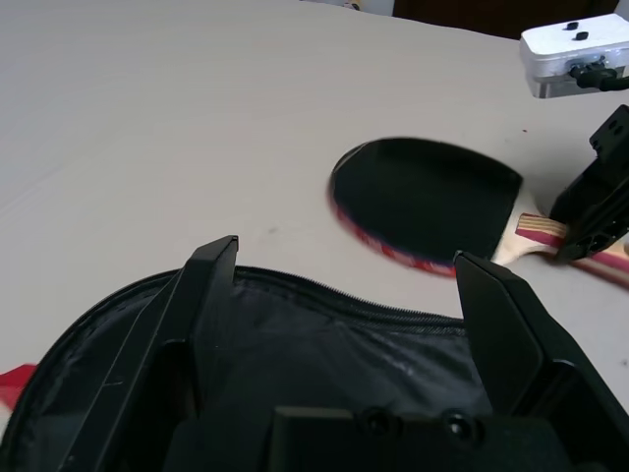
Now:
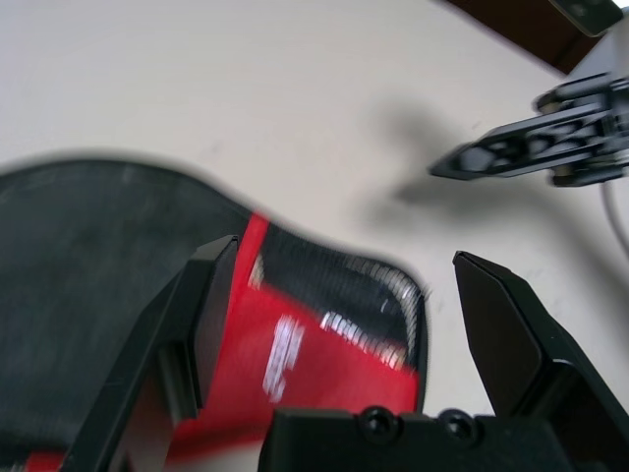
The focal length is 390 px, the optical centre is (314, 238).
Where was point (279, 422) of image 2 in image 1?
on the gripper
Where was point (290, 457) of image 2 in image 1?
on the gripper
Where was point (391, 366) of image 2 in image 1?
hidden
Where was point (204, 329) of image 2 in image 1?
on the gripper
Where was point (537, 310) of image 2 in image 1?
on the gripper
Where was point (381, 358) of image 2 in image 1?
hidden
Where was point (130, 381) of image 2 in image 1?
on the gripper
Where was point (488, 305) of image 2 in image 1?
on the gripper
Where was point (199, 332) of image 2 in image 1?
on the gripper
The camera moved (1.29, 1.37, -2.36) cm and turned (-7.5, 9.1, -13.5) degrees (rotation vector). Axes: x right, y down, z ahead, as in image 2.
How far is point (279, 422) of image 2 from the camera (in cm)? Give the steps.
In image 1: it moves with the camera, so can't triangulate
Depth ≈ 6.1 cm
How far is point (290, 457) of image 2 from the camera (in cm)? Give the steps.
In image 1: it moves with the camera, so can't triangulate
Depth ≈ 5.6 cm
